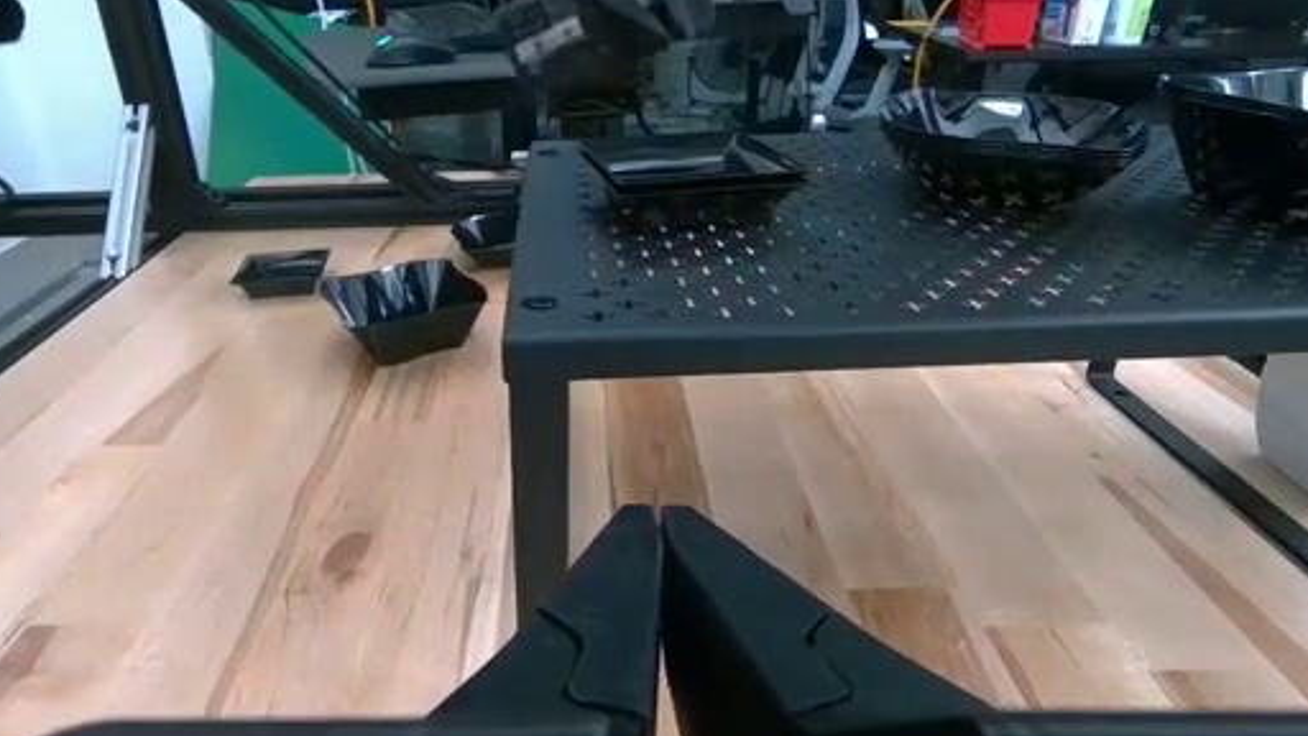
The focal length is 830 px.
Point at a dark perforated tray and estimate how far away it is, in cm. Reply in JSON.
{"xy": [854, 279], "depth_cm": 22.1}
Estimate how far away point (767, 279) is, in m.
0.222
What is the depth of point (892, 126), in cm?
28.7
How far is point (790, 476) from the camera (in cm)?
37.8
